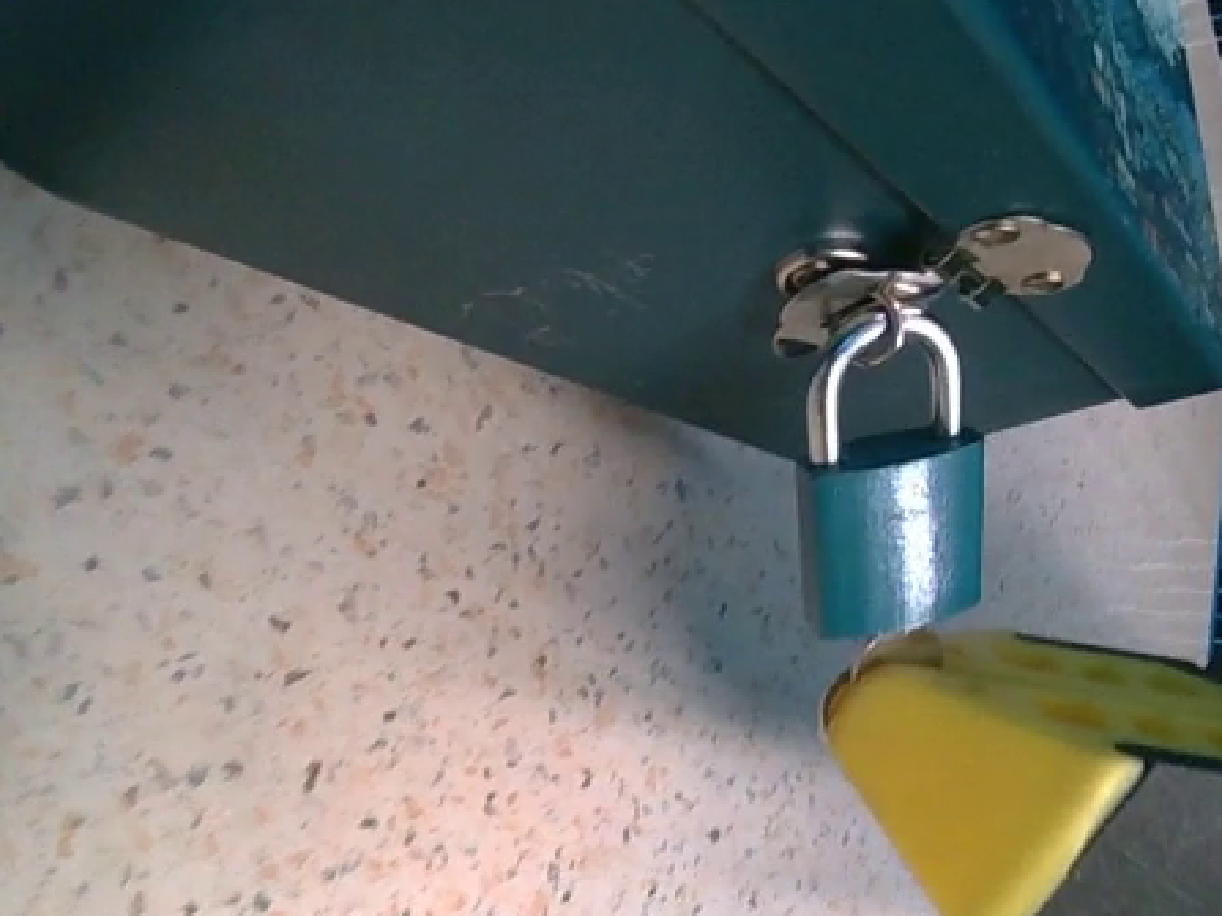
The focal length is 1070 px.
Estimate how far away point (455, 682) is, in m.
0.168
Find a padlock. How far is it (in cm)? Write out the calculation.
Position in the image: (887, 501)
Edges: (889, 307), (889, 632)
Apparent size = 632 - 307 = 325 px
Actual size ≈ 4.2 cm
Distance from the camera = focal length * actual size / apparent size = 1070 * 4.2 / 325 = 13.8 cm
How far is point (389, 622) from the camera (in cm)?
15.7
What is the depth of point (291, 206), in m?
0.114
